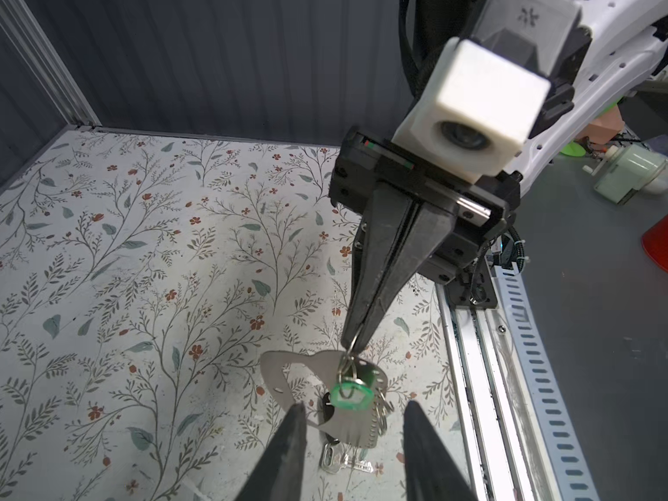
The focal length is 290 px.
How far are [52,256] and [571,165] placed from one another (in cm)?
94.6

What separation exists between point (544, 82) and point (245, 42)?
608mm

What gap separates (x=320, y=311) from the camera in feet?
1.32

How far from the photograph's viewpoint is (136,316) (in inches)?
15.58

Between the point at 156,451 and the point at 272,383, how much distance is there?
125mm

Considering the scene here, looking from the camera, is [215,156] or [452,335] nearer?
[452,335]

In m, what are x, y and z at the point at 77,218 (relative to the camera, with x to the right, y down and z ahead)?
(-0.405, -0.047, 0.491)

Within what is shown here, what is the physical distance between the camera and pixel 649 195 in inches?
21.50

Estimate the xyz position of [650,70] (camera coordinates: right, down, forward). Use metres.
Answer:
(0.343, -0.182, 0.294)

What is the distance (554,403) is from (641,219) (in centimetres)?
42.1

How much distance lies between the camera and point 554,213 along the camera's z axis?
514mm

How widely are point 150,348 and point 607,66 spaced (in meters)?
0.60

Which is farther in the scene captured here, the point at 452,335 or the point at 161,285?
the point at 161,285

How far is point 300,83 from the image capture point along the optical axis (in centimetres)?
59.7

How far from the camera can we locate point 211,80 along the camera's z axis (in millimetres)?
607

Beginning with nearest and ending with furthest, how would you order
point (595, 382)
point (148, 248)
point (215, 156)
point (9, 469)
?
point (9, 469) → point (595, 382) → point (148, 248) → point (215, 156)

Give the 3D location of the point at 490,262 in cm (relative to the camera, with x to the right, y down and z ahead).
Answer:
(25.1, 1.8, 45.4)

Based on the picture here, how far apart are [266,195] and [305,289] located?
197mm

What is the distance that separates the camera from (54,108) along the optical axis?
24.94 inches

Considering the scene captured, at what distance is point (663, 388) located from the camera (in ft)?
1.12

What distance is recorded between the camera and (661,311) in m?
0.40

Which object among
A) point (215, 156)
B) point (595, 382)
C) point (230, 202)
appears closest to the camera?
point (595, 382)

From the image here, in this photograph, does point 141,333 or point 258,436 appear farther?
point 141,333
